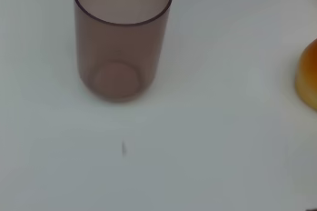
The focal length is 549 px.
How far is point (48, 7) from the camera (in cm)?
49.7
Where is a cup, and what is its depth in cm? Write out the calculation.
Position in the image: (122, 27)
Endpoints: (74, 19), (163, 39)
Size in pixels = sqrt((163 - 74)**2 + (39 - 19)**2) = 91 px
Real size ~ 6.4 cm
Distance = focal length * real size / size in pixels = 549 * 6.4 / 91 = 38.6 cm
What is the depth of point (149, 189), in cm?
39.0
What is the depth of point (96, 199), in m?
0.383
